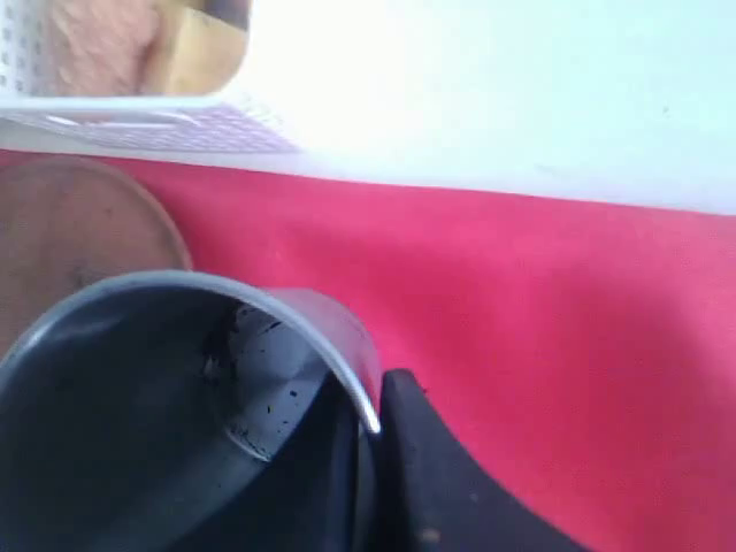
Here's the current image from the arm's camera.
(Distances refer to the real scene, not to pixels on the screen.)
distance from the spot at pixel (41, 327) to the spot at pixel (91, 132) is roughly 14.4 cm
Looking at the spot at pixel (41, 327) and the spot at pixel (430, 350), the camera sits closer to the spot at pixel (41, 327).
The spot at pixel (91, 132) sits 22.5 cm from the camera.
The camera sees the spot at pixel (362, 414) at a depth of 9.4 cm.
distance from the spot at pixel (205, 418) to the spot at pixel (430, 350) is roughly 9.9 cm
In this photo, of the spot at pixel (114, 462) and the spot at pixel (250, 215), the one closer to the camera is the spot at pixel (114, 462).
